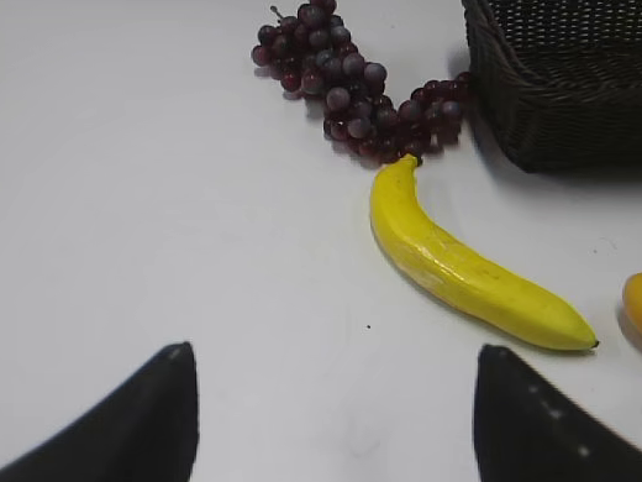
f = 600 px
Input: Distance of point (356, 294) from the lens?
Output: 0.405 metres
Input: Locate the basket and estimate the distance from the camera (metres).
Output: (600, 54), 0.551 metres
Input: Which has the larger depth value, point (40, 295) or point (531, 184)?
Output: point (531, 184)
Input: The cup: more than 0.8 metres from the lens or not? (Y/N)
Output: not in the image
